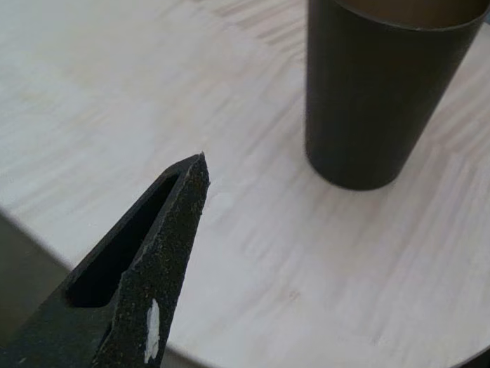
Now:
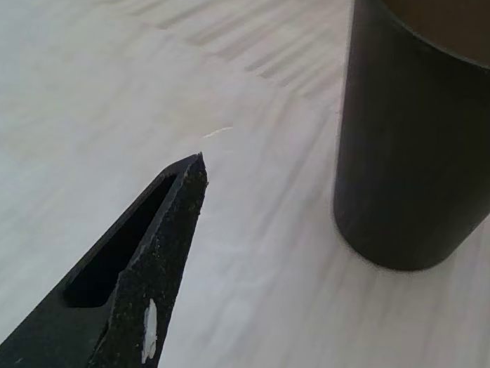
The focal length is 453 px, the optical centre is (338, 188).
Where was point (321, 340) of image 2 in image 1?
[278, 225]
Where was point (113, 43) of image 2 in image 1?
[157, 9]
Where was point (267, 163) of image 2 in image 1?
[262, 105]
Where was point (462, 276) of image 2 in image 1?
[395, 198]
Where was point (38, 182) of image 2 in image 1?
[92, 101]
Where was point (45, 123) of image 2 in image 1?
[102, 62]
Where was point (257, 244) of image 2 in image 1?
[243, 159]
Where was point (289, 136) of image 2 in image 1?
[282, 88]
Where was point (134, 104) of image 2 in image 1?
[168, 55]
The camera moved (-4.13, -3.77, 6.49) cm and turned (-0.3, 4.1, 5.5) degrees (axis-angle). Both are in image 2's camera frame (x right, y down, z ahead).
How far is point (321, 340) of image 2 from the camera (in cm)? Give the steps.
In image 1: (278, 225)
Lens distortion: small
With the camera's turn undone = (278, 225) rotated by (0.3, -4.1, -5.5) degrees = (249, 230)
Parallax in y = 230 − 340 = -110 px
Pixels from centre = 230 − 188 = 42 px
Depth = (focal length × move down − pixels from centre × move ahead) ÷ parallax = (453 × (-3.77) − 42 × 6.49) ÷ (-110) = (-1707.81 − 272.58) ÷ (-110) = -1980.39 ÷ (-110) = 18.0 cm
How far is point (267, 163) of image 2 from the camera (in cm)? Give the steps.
In image 1: (262, 105)
Lens distortion: small
With the camera's turn undone = (262, 105) rotated by (0.3, -4.1, -5.5) degrees = (220, 111)
Parallax in y = 111 − 163 = -52 px
Pixels from centre = 111 − 188 = -77 px
Depth = (focal length × move down − pixels from centre × move ahead) ÷ parallax = (453 × (-3.77) − (-77) × 6.49) ÷ (-52) = (-1707.81 − (-499.73)) ÷ (-52) = -1208.08 ÷ (-52) = 23.2 cm
